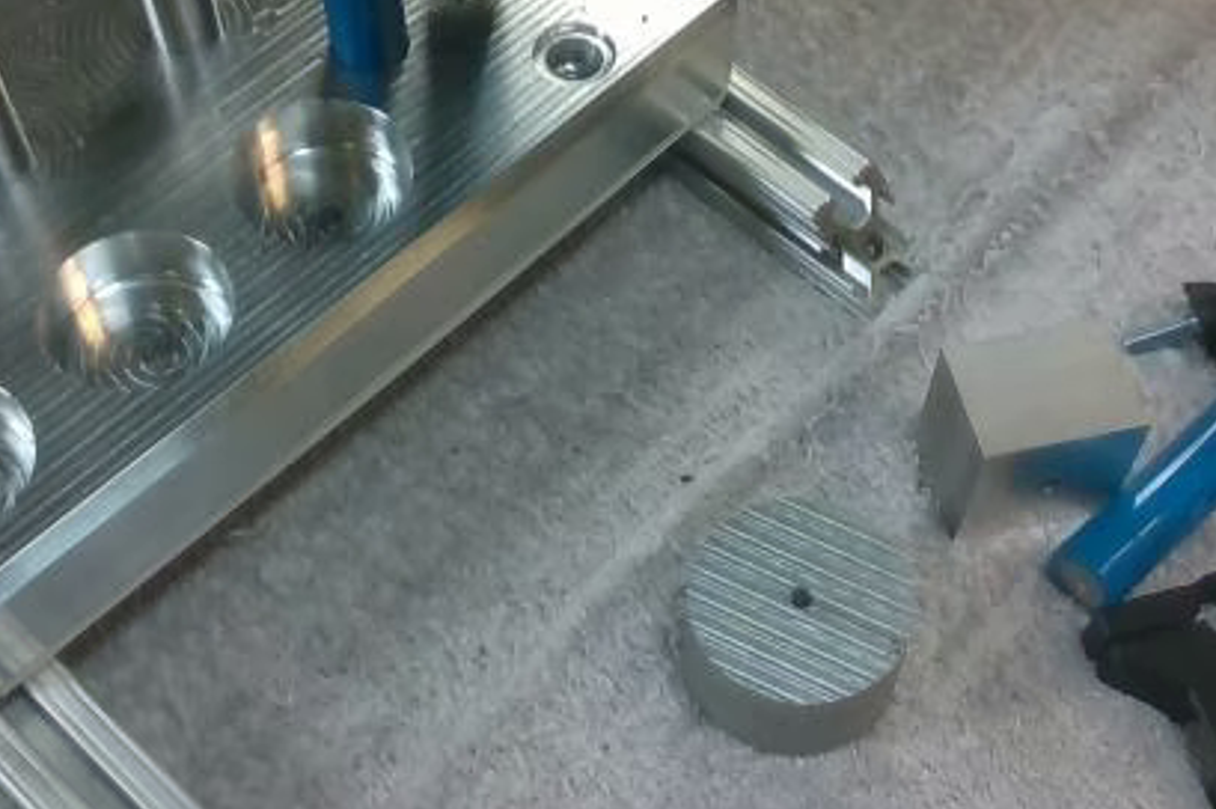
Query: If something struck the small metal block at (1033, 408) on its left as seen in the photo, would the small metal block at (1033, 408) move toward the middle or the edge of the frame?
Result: the edge
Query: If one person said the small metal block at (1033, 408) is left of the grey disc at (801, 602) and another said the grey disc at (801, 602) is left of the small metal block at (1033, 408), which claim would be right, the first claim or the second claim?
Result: the second claim
